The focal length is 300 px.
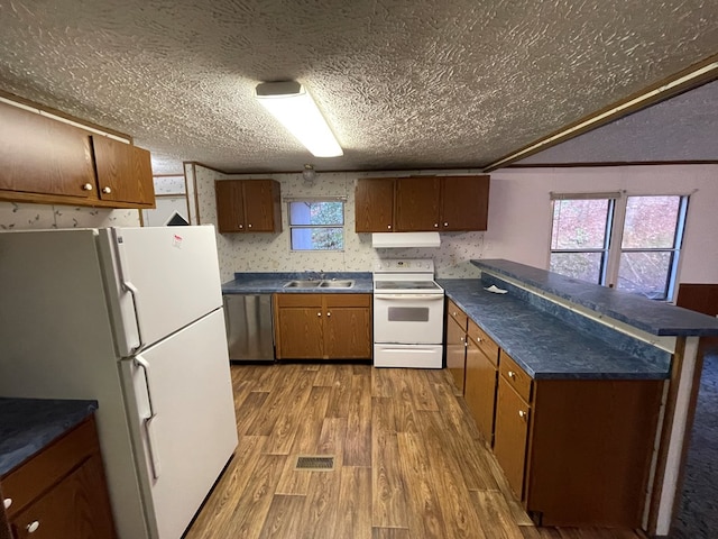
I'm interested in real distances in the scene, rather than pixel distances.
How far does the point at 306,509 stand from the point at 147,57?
2290 millimetres

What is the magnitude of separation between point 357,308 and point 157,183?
114 inches

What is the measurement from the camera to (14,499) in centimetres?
97

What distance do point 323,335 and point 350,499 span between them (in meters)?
1.77

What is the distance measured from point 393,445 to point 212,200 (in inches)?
123

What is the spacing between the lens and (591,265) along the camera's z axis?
12.3 ft

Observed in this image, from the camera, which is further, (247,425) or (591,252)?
(591,252)

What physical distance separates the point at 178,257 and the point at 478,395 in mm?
2184

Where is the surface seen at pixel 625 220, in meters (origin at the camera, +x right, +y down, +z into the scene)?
(3.22, -0.59, 3.59)

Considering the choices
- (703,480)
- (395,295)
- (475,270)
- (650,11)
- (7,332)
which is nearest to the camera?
(650,11)

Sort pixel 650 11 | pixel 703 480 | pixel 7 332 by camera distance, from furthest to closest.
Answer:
1. pixel 703 480
2. pixel 7 332
3. pixel 650 11

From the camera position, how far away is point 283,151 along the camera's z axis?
8.73ft

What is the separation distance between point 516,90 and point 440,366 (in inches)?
104

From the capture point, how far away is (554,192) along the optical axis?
140 inches

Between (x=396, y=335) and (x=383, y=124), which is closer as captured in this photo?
(x=383, y=124)

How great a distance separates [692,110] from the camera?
1889 millimetres

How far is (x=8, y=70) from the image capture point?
120cm

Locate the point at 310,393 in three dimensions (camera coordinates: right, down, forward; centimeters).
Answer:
(-47, 119, 284)

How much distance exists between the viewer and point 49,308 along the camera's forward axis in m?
1.25

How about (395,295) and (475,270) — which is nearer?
(395,295)

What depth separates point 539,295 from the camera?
242 centimetres

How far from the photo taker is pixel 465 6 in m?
0.88

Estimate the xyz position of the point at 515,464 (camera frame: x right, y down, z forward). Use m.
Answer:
(0.87, 1.08, 1.65)
